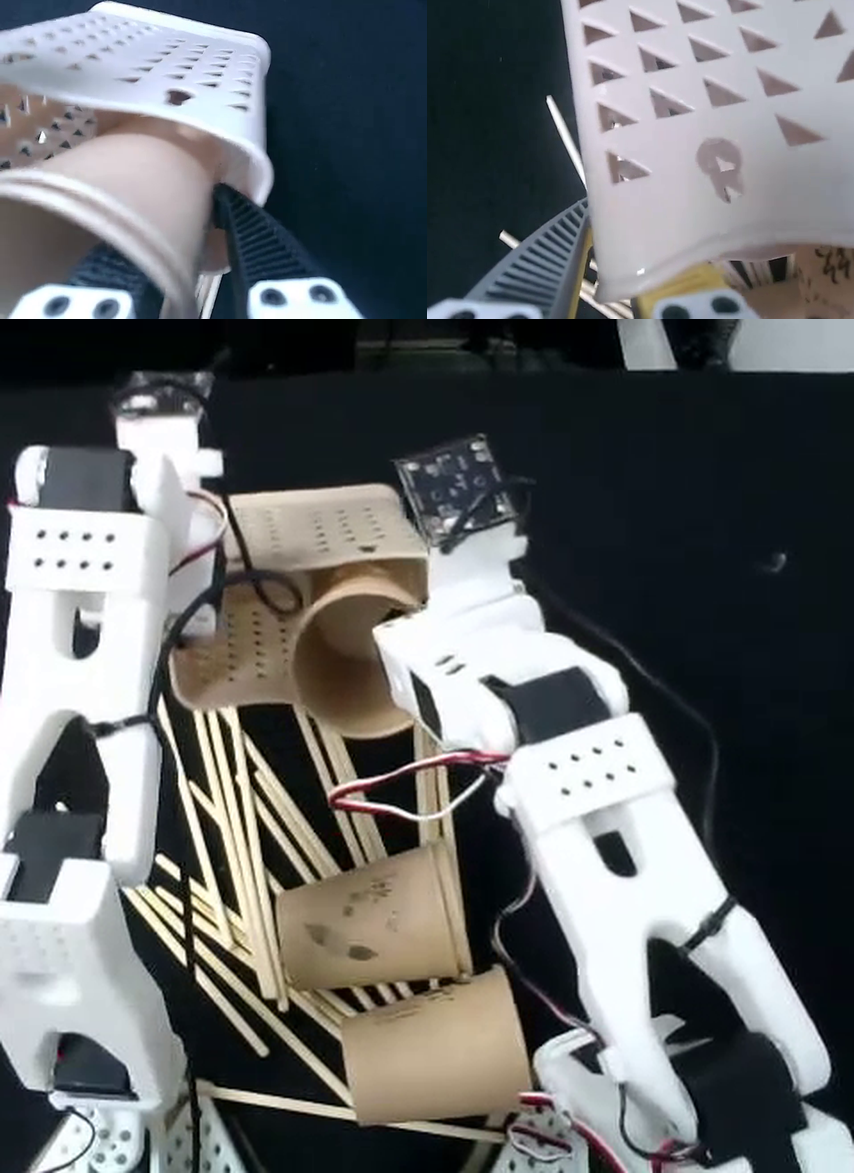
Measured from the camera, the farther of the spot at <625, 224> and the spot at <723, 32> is the spot at <723, 32>.
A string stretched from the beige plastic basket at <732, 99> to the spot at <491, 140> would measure 17 cm.
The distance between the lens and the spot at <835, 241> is 11 cm.
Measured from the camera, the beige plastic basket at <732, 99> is 13 cm away.
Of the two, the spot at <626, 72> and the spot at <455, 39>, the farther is the spot at <455, 39>.
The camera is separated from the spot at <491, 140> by 22 cm.
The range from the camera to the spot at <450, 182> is 23 cm.
